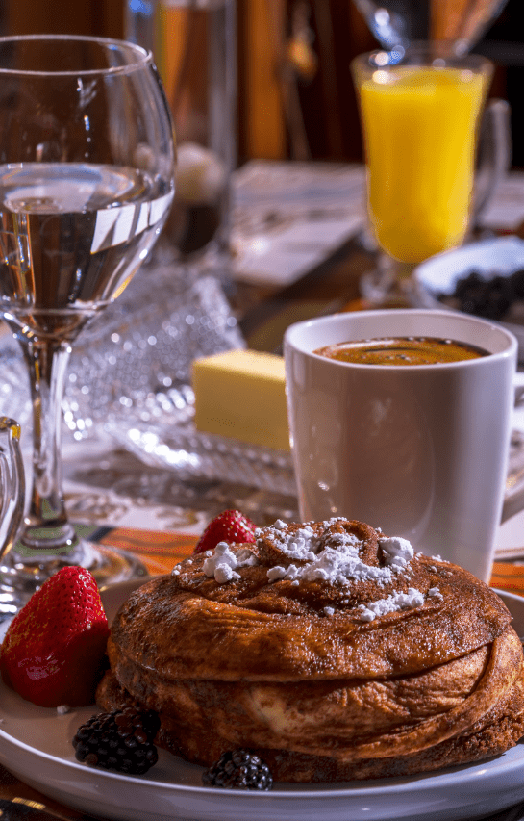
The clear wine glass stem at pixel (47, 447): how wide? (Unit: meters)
0.010 m
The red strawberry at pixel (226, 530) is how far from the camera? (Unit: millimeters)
565 mm
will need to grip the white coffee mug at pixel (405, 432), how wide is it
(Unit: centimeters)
10.1 cm
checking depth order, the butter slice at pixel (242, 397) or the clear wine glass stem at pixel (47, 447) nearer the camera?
The clear wine glass stem
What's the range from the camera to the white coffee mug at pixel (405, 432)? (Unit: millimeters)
569 mm
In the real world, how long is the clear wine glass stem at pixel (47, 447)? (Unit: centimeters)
8.1 cm
